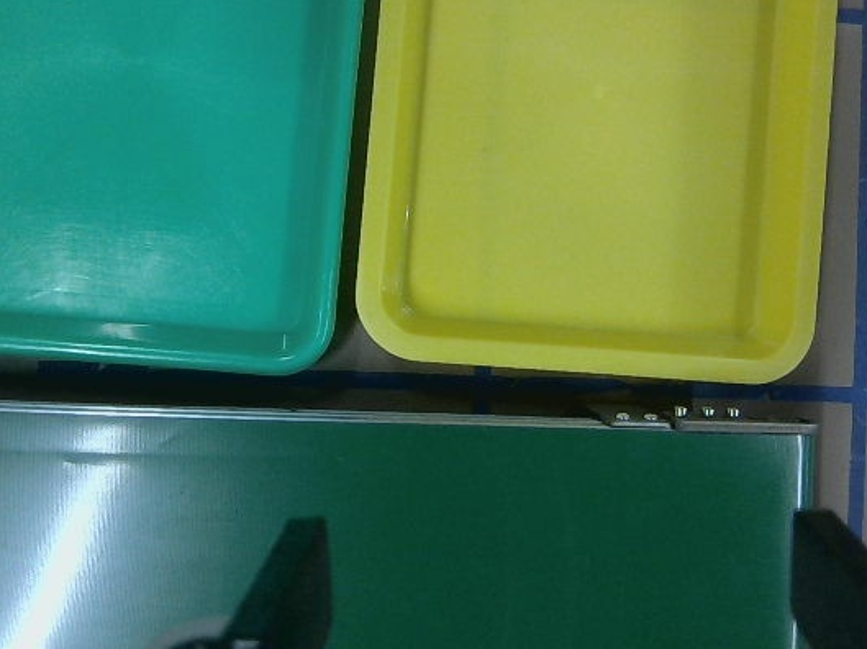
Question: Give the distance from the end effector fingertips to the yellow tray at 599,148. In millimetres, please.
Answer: The fingertips are 326 millimetres from the yellow tray at 599,148.

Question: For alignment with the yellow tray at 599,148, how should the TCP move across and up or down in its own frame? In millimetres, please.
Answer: In the gripper frame, pointing the fingers straight at the yellow tray at 599,148 calls for a shift of 48 millimetres to the right and 89 millimetres up.

